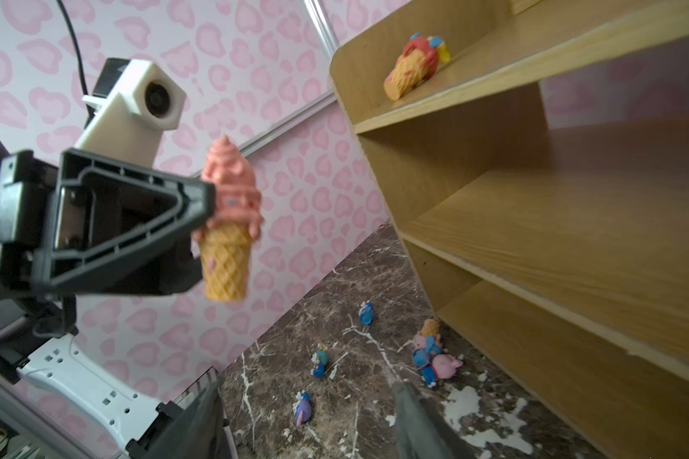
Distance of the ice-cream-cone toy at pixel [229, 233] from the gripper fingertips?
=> Around 7.5 cm.
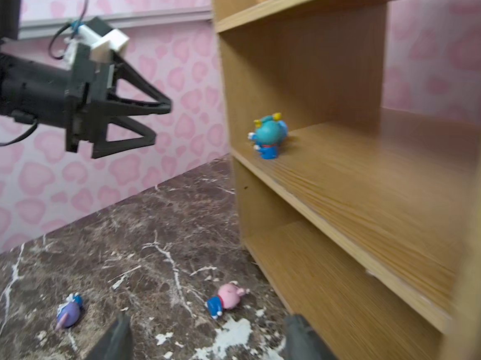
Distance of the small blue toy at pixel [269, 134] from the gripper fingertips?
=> Around 27.6 cm.
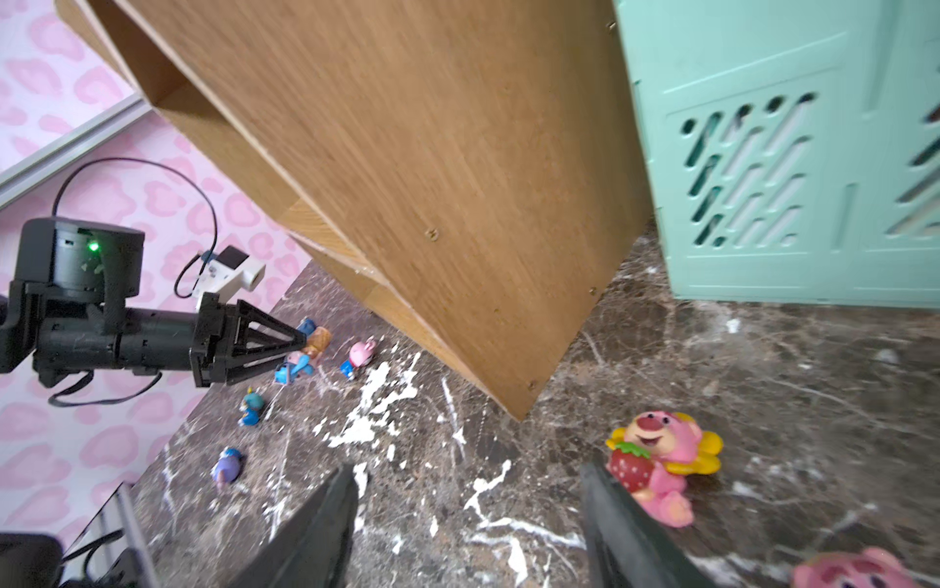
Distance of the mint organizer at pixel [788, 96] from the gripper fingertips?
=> Around 19.7 cm.
